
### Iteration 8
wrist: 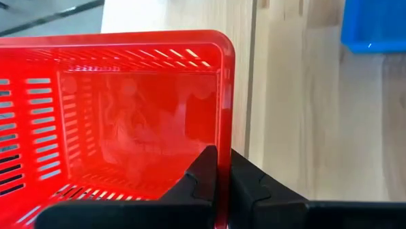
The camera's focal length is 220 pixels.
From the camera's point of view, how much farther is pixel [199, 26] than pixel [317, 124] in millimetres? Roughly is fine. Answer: Taking pixel [317, 124] as the reference, pixel [199, 26] is farther away by 108 mm.
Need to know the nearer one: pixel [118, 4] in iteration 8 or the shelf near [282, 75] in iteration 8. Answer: In the depth comparison of pixel [118, 4] in iteration 8 and the shelf near [282, 75] in iteration 8, the closer one is the shelf near [282, 75] in iteration 8.
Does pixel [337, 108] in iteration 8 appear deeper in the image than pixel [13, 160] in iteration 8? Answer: yes

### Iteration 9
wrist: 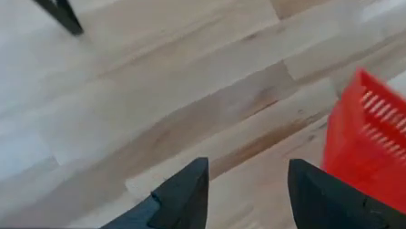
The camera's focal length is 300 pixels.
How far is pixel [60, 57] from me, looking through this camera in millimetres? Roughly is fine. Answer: Pixel [60, 57] has a depth from the camera of 319 mm.
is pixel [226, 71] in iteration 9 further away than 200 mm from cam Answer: yes
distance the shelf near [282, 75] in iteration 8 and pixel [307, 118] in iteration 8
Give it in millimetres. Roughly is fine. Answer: The Euclidean distance from the shelf near [282, 75] in iteration 8 to pixel [307, 118] in iteration 8 measures 70 mm.
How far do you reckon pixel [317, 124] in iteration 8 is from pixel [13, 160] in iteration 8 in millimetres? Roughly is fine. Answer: Taking depth into account, pixel [317, 124] in iteration 8 and pixel [13, 160] in iteration 8 are 331 mm apart.
